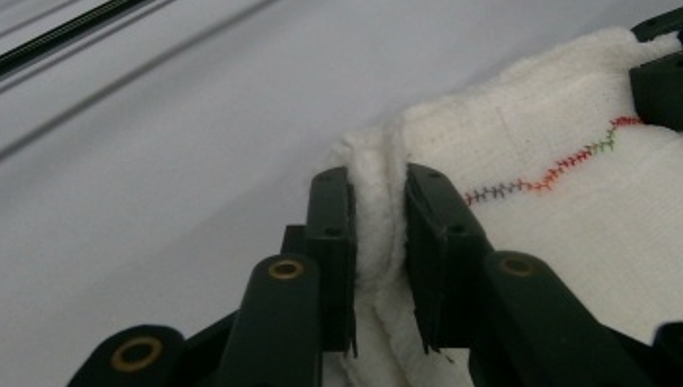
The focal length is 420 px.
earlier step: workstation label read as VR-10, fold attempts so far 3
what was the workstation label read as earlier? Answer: VR-10
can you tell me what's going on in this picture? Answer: a black gripper is pinching the edge of a white cloth with a colorful stitched line over a pale surface, while another black gripper part shows at the right edge.
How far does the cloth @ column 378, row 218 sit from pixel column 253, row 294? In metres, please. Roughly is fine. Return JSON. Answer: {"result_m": 0.04}
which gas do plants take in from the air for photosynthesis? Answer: carbon dioxide
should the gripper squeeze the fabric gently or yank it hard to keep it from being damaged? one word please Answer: gently
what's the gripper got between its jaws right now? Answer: a white cloth
